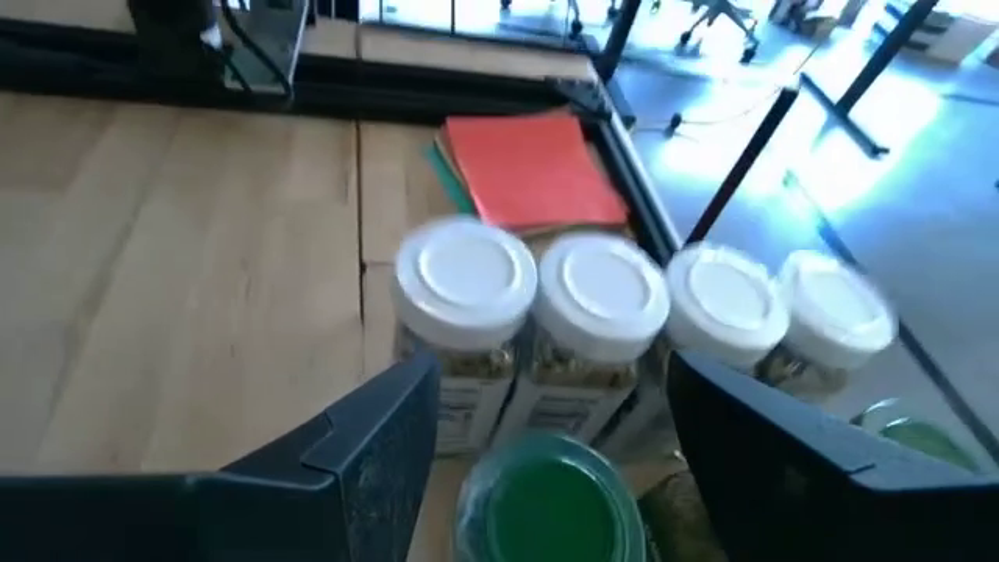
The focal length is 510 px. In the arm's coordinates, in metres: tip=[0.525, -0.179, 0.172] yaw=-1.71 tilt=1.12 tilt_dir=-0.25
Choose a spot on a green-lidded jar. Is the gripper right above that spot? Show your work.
Green-lidded jar: pixel (547, 501)
Spot straight below the gripper: (525, 428)
Error right in the image: about 0.005 m
Error up in the image: about -0.017 m
Image right, in the arm's axes = (cos(yaw), sin(yaw)) = (cos(-1.71), sin(-1.71)) = (-0.139, -0.990)
Image up, in the arm's axes = (-sin(yaw), cos(yaw)) = (0.990, -0.139)
Move = error right * image right + error up * image up = 0.005 * (-0.139, -0.990) + (-0.017) * (0.990, -0.139) = (-0.018, -0.003) m
New position = tip + move = (0.525, -0.179) + (-0.018, -0.003) = (0.507, -0.182) m
Distance to move = sqrt((-0.018)^2 + (-0.003)^2) = 0.018 m
Lined up (within 0.02 m)? 0.018 < 0.02, so yes
